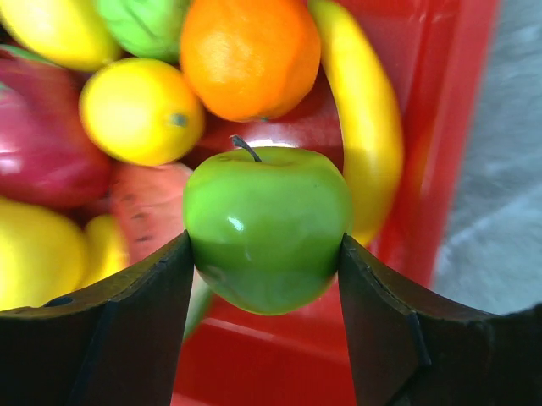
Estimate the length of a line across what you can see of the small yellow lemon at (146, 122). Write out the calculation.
Physical size: about 6.6 cm
Endpoints: (116, 61), (166, 162)
Size in the image = sqrt((166 - 116)^2 + (162 - 61)^2) = 113 px
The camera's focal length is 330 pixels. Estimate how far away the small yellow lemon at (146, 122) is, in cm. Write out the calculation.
Depth = focal length * physical size / size in the image = 330 * 6.6 / 113 = 19.3 cm
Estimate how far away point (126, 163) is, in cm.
22.4
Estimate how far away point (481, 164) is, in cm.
20.8
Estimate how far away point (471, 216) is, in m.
0.214
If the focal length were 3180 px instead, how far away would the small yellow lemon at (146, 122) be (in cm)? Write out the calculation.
Depth = focal length * physical size / size in the image = 3180 * 6.6 / 113 = 185.7 cm
